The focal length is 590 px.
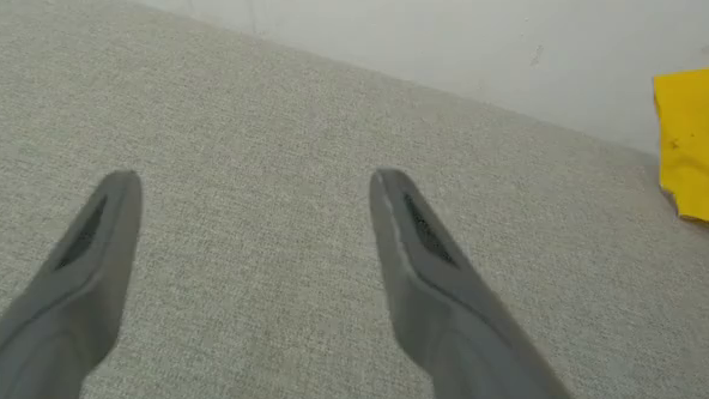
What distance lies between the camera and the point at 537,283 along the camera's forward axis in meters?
0.26

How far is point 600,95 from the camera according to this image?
1.754 feet

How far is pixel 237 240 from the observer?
22.7 centimetres

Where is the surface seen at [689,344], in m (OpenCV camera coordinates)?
(0.130, 0.056, 0.259)

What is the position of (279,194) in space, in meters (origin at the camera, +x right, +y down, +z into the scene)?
(-0.033, -0.002, 0.253)

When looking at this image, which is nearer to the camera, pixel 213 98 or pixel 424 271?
pixel 424 271

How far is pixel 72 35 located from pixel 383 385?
0.26 meters

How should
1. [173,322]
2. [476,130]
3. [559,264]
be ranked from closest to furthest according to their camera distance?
[173,322]
[559,264]
[476,130]

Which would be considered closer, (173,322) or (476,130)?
(173,322)

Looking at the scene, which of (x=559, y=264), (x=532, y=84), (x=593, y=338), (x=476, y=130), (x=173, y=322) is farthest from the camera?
(x=532, y=84)

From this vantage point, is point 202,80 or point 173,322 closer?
point 173,322

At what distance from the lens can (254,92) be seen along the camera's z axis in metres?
0.32

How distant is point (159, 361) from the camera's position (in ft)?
0.60

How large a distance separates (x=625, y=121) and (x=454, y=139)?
28.2 centimetres

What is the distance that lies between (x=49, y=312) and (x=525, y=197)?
265mm

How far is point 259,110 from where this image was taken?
30.3 centimetres

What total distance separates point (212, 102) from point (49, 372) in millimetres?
243

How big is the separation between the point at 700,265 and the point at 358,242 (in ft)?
0.57

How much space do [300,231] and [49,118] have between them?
0.416 ft

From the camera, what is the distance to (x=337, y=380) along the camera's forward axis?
0.645 feet

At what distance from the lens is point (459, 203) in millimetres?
286

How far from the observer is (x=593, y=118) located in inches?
21.63

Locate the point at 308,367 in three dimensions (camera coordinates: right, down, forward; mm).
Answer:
(-16, 53, 197)
